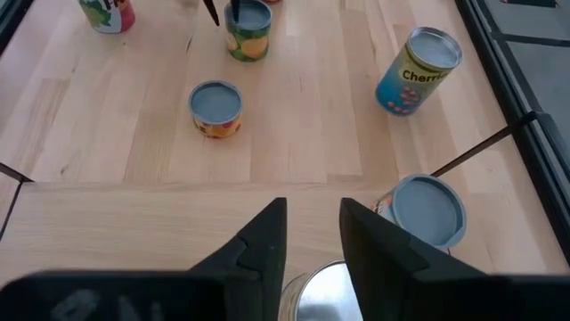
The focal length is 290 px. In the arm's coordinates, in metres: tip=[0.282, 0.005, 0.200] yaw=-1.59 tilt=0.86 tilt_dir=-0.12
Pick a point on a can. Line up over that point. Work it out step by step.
Can: pixel (430, 54)
Going straight down, the gripper lands at: (270, 276)
Offset right in the image ~ 0.174 m
Offset up in the image ~ 0.233 m
Image right, in the arm's axes = (cos(yaw), sin(yaw)) = (cos(-1.59), sin(-1.59)) = (-0.019, -1.000)
Image up, in the arm's axes = (-sin(yaw), cos(yaw)) = (1.000, -0.019)
Move = offset right * image right + offset up * image up = 0.174 * (-0.019, -1.000) + 0.233 * (1.000, -0.019) = (0.230, -0.178) m
Target = tip + move = (0.282, 0.005) + (0.230, -0.178) = (0.512, -0.173) m
Distance to move = sqrt(0.230**2 + (-0.178)**2) = 0.291 m
Lined up already (within 0.02 m)? 0.291 >= 0.02, so no
